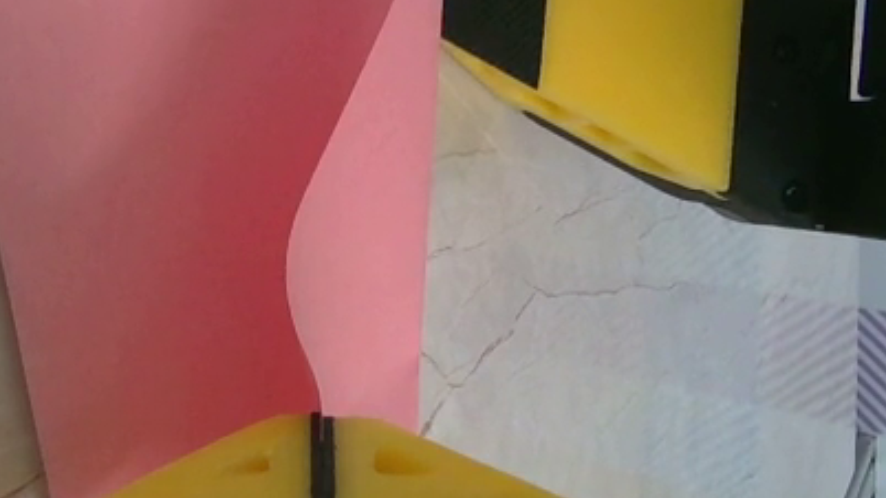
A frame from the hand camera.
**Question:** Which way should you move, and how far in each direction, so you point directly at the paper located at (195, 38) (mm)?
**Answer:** 16 left / 36 up

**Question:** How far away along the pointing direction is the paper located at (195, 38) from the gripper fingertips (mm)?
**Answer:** 35

